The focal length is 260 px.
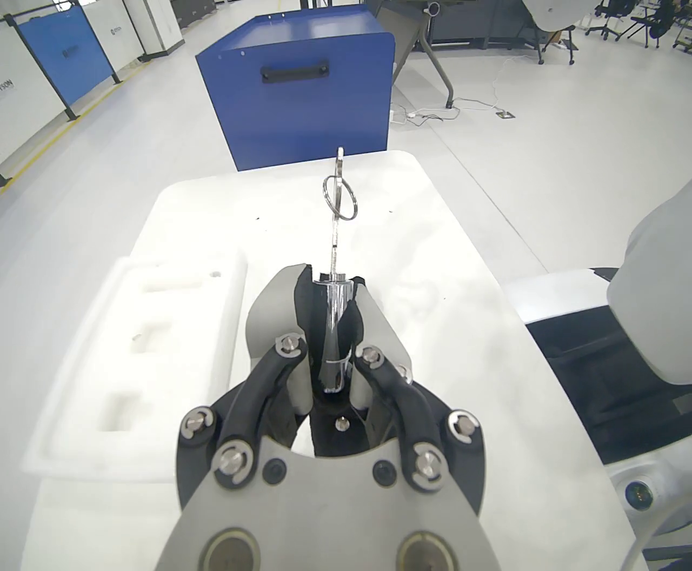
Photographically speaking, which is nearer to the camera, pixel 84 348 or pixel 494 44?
pixel 84 348

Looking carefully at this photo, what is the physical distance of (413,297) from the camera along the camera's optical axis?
359 mm

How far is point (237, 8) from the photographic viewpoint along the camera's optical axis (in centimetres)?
521.0

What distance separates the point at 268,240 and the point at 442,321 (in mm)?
311

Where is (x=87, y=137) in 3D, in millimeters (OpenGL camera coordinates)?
(-2534, 1598, -2486)

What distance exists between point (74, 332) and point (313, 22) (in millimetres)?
1522

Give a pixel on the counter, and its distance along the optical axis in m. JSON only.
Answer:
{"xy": [433, 304], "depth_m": 0.350}

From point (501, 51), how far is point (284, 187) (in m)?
4.539

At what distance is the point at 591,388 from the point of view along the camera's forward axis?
527mm

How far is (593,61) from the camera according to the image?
114.03 inches

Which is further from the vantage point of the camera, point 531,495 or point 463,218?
point 463,218

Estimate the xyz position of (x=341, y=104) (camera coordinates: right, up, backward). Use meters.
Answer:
(0.023, 0.417, -0.568)

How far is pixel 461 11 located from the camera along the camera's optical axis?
2.843 m

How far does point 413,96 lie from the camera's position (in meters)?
2.386

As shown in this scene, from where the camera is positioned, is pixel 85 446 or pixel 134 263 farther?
pixel 134 263

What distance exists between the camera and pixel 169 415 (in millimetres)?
259

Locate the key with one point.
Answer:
[334, 238]

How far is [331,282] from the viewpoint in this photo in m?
0.115

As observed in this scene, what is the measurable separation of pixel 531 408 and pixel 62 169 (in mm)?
3417

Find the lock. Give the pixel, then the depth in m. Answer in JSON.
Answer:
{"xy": [333, 324], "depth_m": 0.108}
